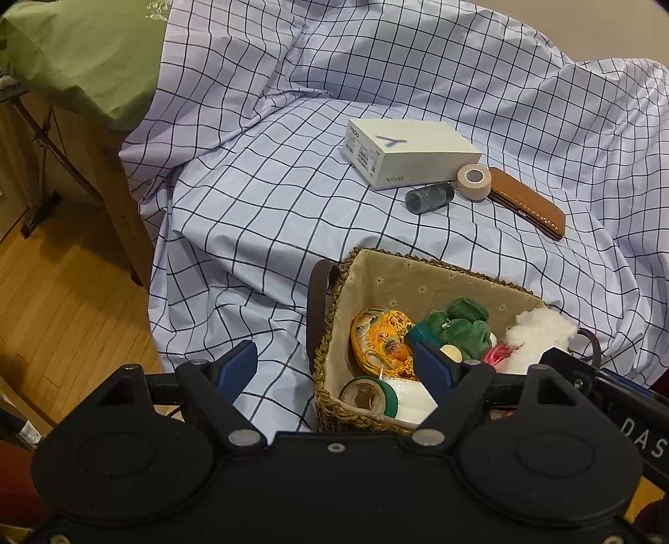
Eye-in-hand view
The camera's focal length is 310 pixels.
What depth does the camera see the point at (399, 389) at? (in centimeters) Roughly is fine.
Answer: 24
Along the camera's viewing axis, how much farther is the point at (532, 89) than the point at (438, 262)? (in centimeters) Roughly is fine.
Answer: 12
Tell me the distance from the camera to the point at (173, 44). (in centimeters) Roughly is fine.
Answer: 28
